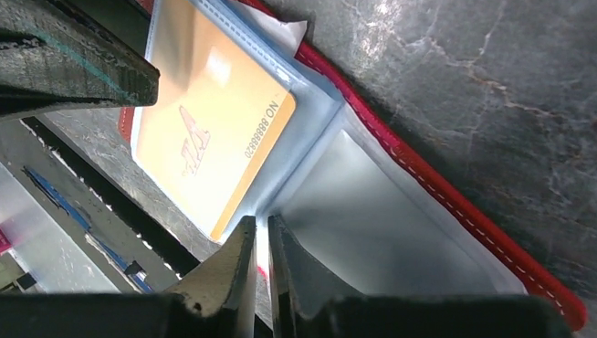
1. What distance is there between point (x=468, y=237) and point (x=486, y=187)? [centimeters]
1.4 cm.
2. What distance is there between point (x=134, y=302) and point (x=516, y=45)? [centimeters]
8.2 cm.
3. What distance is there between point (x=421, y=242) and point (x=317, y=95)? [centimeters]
5.0 cm.
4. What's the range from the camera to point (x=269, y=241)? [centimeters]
12.0 cm.
